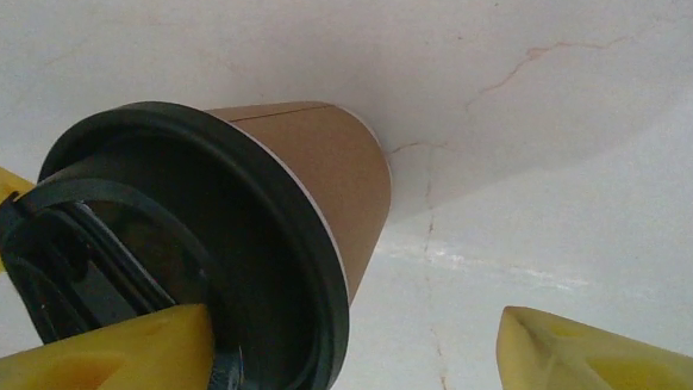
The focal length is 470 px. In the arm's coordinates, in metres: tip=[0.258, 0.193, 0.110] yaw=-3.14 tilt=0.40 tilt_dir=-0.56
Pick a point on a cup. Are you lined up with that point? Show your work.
Cup: pixel (328, 161)
Where the gripper would land: (438, 187)
Gap right in the picture ~ -0.021 m
Gap up in the picture ~ 0.024 m
Picture right, in the arm's axes = (cos(yaw), sin(yaw)) = (cos(-3.14), sin(-3.14)) = (-1.000, -0.002)
Picture up, in the arm's axes = (-sin(yaw), cos(yaw)) = (0.002, -1.000)
Move = gap right * picture right + gap up * picture up = -0.021 * (-1.000, -0.002) + 0.024 * (0.002, -1.000) = (0.021, -0.024) m
New position = tip + move = (0.258, 0.193) + (0.021, -0.024) = (0.279, 0.169) m
Distance to move = sqrt(0.021**2 + (-0.024)**2) = 0.032 m
Lined up (within 0.02 m)? 0.032 >= 0.02, so no
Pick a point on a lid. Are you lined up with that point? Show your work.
Lid: pixel (185, 257)
Where the gripper would land: (438, 187)
Gap right in the picture ~ -0.031 m
Gap up in the picture ~ 0.016 m (as if seen from straight overhead; perspective puts the point's pixel below the landing spot)
Picture right, in the arm's axes = (cos(yaw), sin(yaw)) = (cos(-3.14), sin(-3.14)) = (-1.000, -0.002)
Picture up, in the arm's axes = (-sin(yaw), cos(yaw)) = (0.002, -1.000)
Move = gap right * picture right + gap up * picture up = -0.031 * (-1.000, -0.002) + 0.016 * (0.002, -1.000) = (0.031, -0.016) m
New position = tip + move = (0.258, 0.193) + (0.031, -0.016) = (0.289, 0.177) m
Distance to move = sqrt(0.031**2 + (-0.016)**2) = 0.035 m
Lined up (within 0.02 m)? 0.035 >= 0.02, so no
